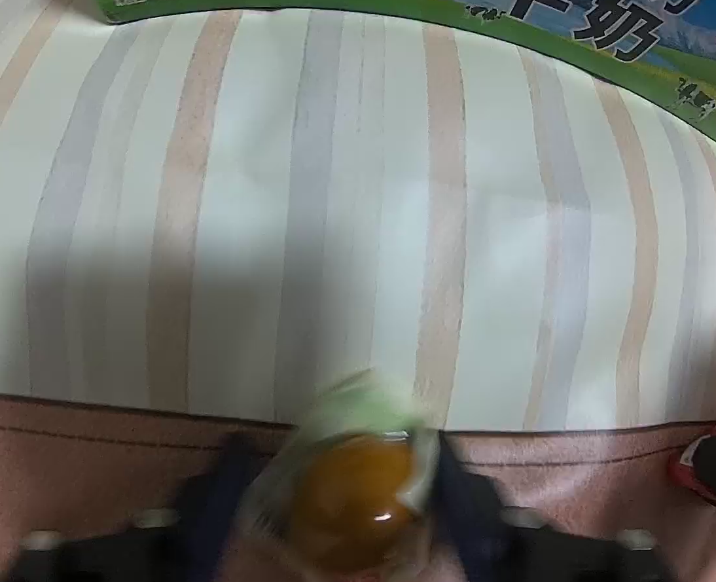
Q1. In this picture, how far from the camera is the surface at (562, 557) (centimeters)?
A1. Somewhere near 5.8 cm.

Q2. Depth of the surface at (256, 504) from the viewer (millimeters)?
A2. Roughly 96 mm from the viewpoint.

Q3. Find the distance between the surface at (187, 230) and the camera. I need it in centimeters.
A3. Depth: 11.7 cm.

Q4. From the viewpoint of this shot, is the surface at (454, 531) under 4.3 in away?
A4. yes

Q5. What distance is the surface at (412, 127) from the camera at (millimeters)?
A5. I'd say 130 mm.

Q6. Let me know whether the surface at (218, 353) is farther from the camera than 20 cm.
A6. no

